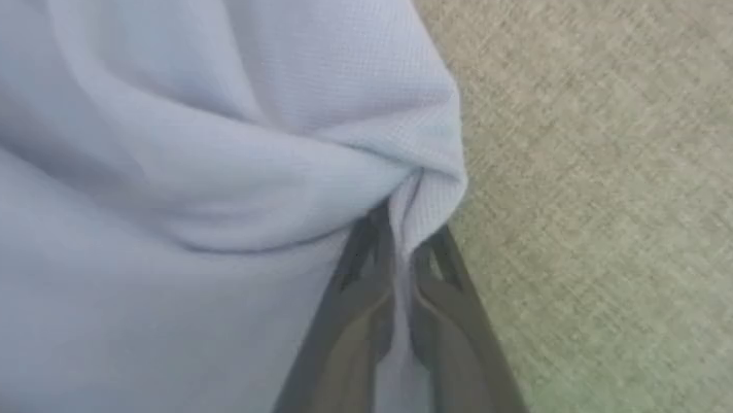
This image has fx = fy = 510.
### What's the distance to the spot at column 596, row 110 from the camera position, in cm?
Depth: 9.2 centimeters.

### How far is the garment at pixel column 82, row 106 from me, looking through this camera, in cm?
9.2 centimeters from the camera.

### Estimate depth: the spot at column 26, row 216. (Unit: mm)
Around 92 millimeters.

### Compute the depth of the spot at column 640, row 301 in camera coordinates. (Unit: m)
Depth: 0.093 meters.

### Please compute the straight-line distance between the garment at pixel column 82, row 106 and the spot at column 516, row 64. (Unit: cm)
Roughly 8.0 centimeters.

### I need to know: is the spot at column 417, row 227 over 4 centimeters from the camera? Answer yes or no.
yes

